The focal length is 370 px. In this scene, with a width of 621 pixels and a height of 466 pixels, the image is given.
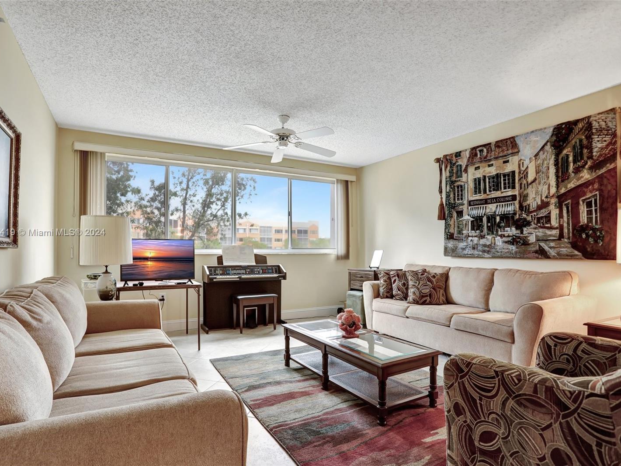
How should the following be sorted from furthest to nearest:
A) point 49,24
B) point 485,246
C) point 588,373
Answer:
point 485,246 > point 49,24 > point 588,373

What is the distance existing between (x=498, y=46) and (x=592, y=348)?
2067 millimetres

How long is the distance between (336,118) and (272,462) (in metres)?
3.30

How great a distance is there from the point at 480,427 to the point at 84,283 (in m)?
4.23

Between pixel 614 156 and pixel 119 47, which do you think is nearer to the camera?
pixel 119 47

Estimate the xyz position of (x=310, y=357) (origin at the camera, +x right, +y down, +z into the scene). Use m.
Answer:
(0.00, 1.21, 3.60)

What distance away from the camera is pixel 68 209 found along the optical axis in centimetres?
445

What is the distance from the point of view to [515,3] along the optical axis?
214cm

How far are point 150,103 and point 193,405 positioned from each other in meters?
3.36

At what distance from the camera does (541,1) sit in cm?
212

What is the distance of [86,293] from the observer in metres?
4.53

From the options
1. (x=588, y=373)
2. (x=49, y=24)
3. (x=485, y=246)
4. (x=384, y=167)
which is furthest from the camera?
(x=384, y=167)

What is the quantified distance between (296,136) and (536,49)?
7.29 ft

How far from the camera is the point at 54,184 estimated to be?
13.8 feet

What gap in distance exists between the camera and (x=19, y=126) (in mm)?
2630

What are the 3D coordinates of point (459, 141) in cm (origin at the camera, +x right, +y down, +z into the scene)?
(192, -118, 473)

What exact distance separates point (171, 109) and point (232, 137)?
1081mm

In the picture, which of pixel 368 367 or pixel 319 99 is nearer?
pixel 368 367

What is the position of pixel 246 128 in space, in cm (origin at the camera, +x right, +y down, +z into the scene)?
(-77, -125, 447)

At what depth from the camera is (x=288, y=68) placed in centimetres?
296

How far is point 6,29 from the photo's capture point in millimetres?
2341

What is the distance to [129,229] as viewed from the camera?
3380 mm

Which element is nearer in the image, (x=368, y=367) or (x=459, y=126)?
(x=368, y=367)
